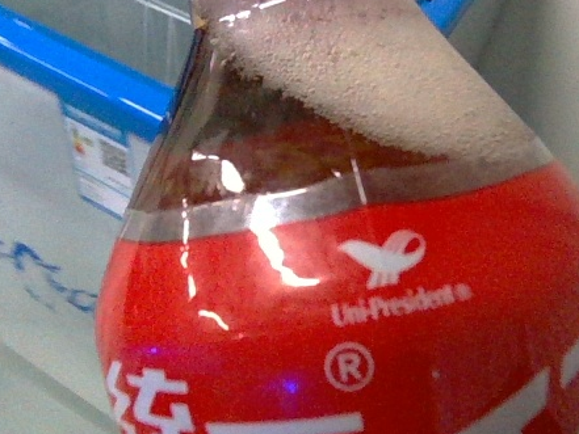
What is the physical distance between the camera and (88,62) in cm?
33.4

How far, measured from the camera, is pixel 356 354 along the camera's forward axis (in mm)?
60

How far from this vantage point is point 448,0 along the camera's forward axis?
373mm

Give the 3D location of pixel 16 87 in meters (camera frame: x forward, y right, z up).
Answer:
(0.369, -0.188, 0.090)

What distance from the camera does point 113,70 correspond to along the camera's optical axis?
0.330 m

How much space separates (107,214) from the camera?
0.410 meters

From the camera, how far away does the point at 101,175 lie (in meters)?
0.379

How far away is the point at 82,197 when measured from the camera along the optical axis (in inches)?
16.30

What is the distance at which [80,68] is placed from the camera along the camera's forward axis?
0.331 m

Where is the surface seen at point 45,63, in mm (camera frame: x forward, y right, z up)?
(337, -154, 98)

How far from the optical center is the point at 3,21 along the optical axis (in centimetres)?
35.6
